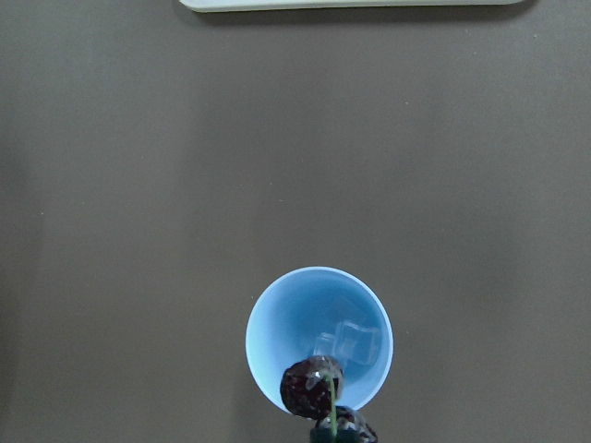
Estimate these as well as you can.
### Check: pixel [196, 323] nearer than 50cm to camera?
yes

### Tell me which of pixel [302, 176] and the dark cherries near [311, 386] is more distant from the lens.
Looks like pixel [302, 176].

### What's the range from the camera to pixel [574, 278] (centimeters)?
27.1cm.

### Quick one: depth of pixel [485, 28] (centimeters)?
Its depth is about 31.4cm.

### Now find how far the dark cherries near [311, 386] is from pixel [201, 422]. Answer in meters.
Best guess: 0.168m.

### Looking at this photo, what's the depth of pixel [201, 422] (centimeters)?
Looks like 30.9cm.

